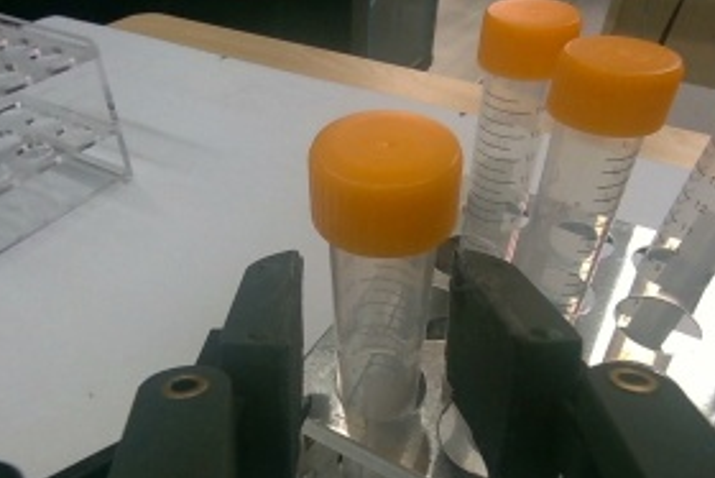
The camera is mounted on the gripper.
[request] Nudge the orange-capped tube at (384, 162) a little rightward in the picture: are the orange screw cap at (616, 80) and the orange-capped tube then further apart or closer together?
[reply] closer together
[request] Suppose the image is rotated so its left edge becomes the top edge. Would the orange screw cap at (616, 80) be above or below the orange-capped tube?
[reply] below
